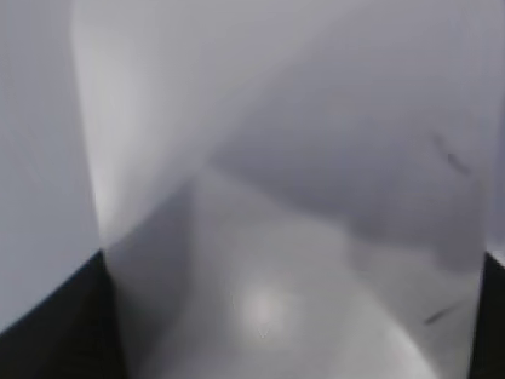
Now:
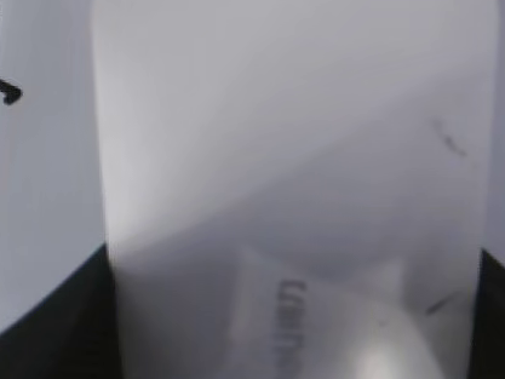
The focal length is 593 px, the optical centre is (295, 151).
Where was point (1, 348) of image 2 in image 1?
on the gripper
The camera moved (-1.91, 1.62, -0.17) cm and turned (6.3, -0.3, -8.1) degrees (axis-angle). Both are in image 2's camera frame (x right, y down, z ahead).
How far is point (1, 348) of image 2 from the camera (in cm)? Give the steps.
In image 1: it moves with the camera, so can't triangulate
Depth ≈ 7.9 cm
